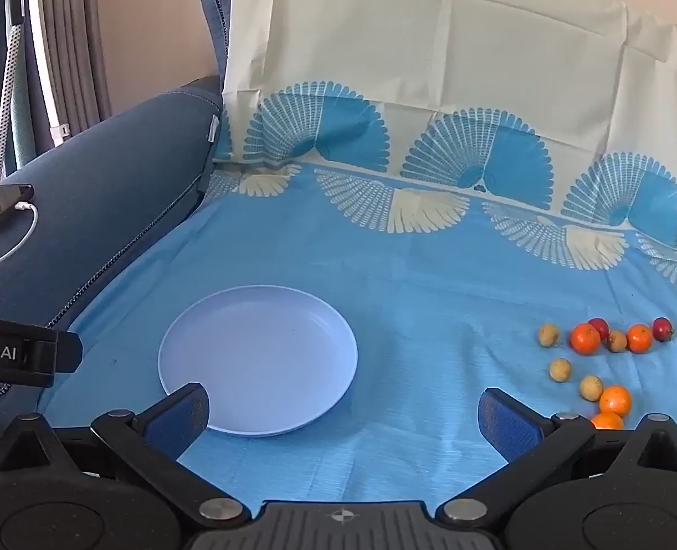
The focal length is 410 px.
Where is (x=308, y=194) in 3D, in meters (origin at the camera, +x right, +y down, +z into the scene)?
(-0.049, -0.131, 0.670)

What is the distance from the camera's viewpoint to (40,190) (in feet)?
1.285

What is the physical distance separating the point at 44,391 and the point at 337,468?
0.322m

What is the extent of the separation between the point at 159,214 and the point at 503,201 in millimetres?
572

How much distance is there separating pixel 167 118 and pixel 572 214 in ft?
2.377

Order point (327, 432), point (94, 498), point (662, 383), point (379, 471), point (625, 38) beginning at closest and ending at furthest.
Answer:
point (94, 498)
point (379, 471)
point (327, 432)
point (662, 383)
point (625, 38)

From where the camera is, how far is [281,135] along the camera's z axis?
70.3cm

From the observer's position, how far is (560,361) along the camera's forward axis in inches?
15.62

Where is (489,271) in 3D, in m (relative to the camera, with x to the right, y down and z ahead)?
(0.208, -0.006, 0.547)

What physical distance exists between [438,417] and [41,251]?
0.447 meters

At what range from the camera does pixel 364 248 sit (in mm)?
575

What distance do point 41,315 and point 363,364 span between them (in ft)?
1.179

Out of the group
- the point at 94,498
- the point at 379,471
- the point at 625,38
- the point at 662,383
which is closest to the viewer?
the point at 94,498

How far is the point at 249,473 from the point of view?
31.4 cm

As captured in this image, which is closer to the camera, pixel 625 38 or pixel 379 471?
pixel 379 471

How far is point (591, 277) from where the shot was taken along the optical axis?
1.765 feet

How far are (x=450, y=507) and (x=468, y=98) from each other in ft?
2.282

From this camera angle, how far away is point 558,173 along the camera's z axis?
648mm

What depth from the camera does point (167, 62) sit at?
88.7 cm

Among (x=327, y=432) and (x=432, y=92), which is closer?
(x=327, y=432)

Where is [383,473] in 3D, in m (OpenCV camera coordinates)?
(0.038, 0.167, 0.320)

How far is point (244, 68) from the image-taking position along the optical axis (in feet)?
2.185

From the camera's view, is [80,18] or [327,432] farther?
[80,18]
